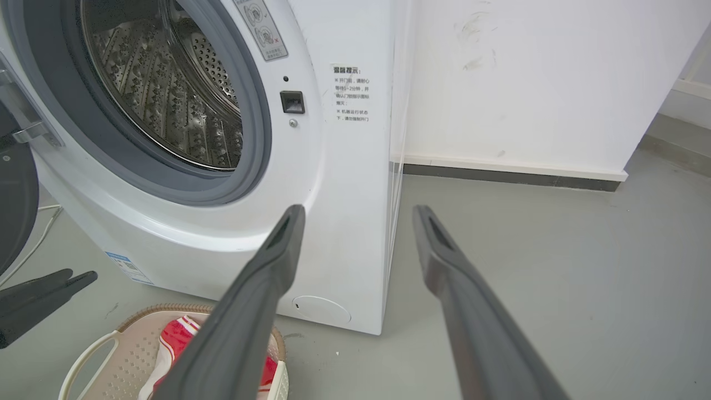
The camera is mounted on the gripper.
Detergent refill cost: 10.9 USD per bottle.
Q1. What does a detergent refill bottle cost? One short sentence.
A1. A detergent refill costs 10.9 USD per bottle.

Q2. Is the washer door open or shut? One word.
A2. Open

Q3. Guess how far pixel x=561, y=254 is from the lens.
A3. 68.5 centimetres

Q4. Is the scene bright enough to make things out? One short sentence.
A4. Yes, the scene is brightly and evenly lit.

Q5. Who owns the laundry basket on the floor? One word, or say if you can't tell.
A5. Unknown

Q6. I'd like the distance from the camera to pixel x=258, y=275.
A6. 7.7 centimetres

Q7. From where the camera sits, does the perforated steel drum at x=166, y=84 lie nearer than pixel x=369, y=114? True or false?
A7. False

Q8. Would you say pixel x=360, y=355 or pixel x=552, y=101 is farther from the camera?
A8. Pixel x=552, y=101

